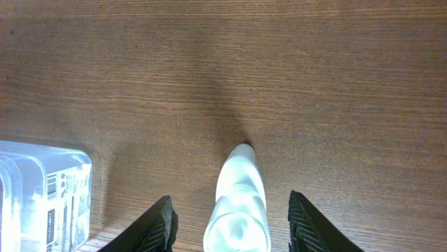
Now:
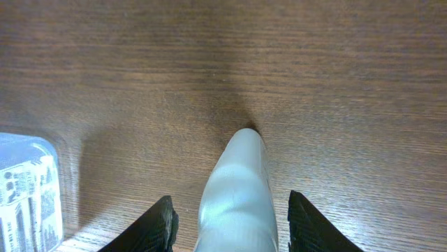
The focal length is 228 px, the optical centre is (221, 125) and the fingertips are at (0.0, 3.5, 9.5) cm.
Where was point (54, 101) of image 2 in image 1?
[94, 122]
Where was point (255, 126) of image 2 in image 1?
[250, 142]
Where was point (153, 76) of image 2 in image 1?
[174, 105]
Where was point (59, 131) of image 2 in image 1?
[95, 146]
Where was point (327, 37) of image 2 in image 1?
[300, 81]
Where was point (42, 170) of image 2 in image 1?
[82, 175]
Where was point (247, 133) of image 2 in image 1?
[244, 147]
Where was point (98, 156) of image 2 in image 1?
[126, 166]
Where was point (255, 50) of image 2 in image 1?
[250, 88]
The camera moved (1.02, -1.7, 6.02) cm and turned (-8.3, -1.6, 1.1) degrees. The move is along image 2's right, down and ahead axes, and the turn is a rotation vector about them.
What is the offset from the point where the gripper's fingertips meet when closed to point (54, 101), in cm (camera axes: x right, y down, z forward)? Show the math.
Same point in image 1: (94, 122)
Lens distortion: small
With the camera's turn undone = (94, 122) rotated by (8.3, 1.6, -1.1) degrees = (100, 91)
Disparity in x = 100 − 54 = 46 px
Pixels from centre = 100 − 221 = -121 px
Depth = (focal length × move right − pixels from centre × move ahead) / disparity = (228 × 1.02 − (-121) × 6.02) / 46 = (232.56 − (-728.42)) / 46 = 960.98 / 46 = 20.9 cm
Right of the camera ≈ -15.6 cm
Down from the camera ≈ -2.2 cm
From the fingertips = (right, down, depth) − fingertips = (-15.6, -2.2, 20.9) − (0.0, 3.5, 9.5) = (-15.6, -5.7, 11.4) cm
Would closing now pinch that exact spot? no
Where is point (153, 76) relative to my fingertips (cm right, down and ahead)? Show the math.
Same point in image 1: (174, 105)
Lens distortion: small
With the camera's turn undone = (174, 105) rotated by (8.3, 1.6, -1.1) degrees = (179, 72)
Disparity in x = 179 − 153 = 26 px
Pixels from centre = 179 − 221 = -42 px
Depth = (focal length × move right − pixels from centre × move ahead) / disparity = (228 × 1.02 − (-42) × 6.02) / 26 = (232.56 − (-252.84)) / 26 = 485.4 / 26 = 18.7 cm
Right of the camera = (x − centre x) × depth / focal length = (153 − 221) × 18.7 / 228 = -5.6 cm
Down from the camera = (y − centre y) × depth / focal length = (76 − 125) × 18.7 / 228 = -4.0 cm
From the fingertips = (right, down, depth) − fingertips = (-5.6, -4.0, 18.7) − (0.0, 3.5, 9.5) = (-5.6, -7.5, 9.2) cm
Would closing now pinch that exact spot? no
